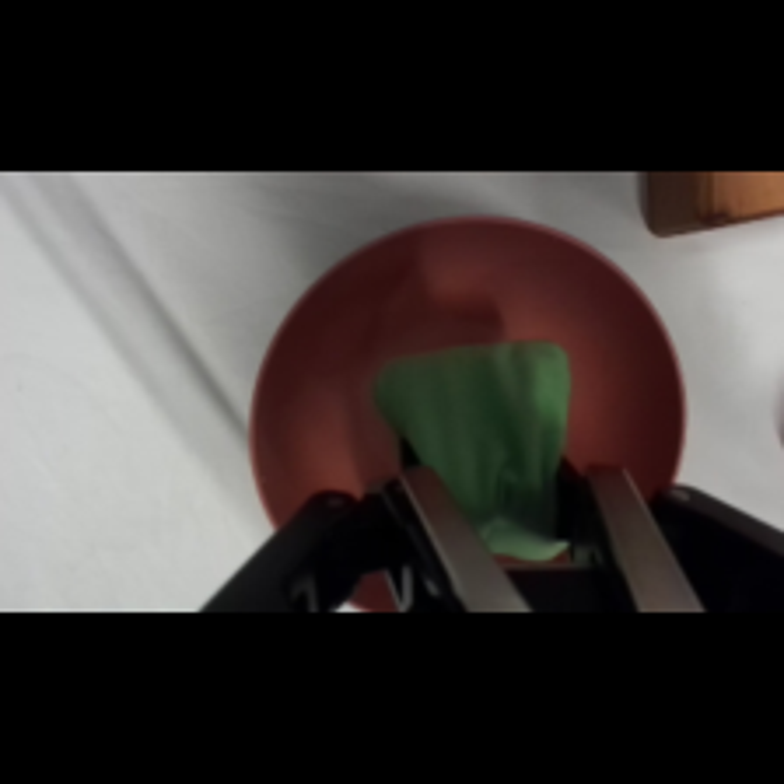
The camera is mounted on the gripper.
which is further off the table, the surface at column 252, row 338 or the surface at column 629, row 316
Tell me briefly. The surface at column 629, row 316 is higher.
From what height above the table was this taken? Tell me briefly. It's 21.7 cm up.
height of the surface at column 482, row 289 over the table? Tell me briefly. Its height is 1.5 cm.
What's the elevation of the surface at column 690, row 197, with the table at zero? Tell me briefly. Its height is 2.8 cm.
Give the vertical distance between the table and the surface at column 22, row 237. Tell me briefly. It's 0.0 cm up.
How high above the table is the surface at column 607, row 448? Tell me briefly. Its height is 3.2 cm.
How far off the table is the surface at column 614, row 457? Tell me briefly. It's 3.5 cm up.
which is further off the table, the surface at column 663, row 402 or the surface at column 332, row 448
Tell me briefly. It's the surface at column 663, row 402.
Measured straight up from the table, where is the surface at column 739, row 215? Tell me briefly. It's 3.7 cm up.
